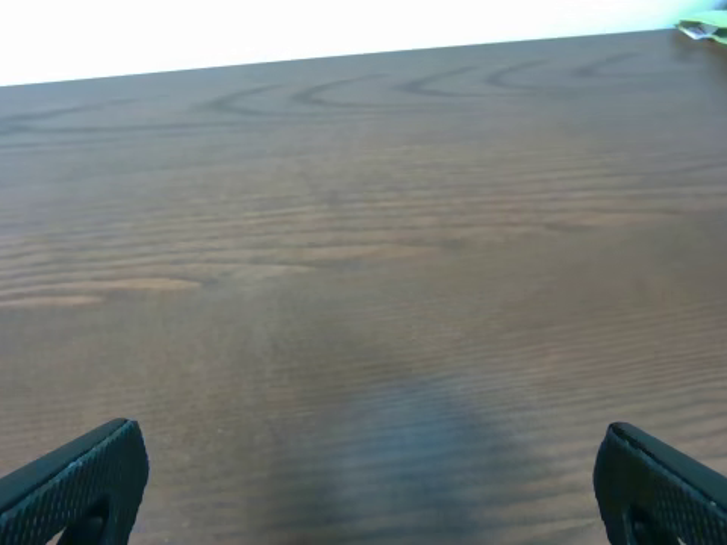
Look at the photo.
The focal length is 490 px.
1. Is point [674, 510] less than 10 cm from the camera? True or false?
True
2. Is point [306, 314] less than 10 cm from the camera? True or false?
False
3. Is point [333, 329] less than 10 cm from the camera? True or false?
False
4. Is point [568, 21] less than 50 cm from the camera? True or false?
False
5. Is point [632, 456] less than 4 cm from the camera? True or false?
False
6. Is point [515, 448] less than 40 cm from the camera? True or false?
True
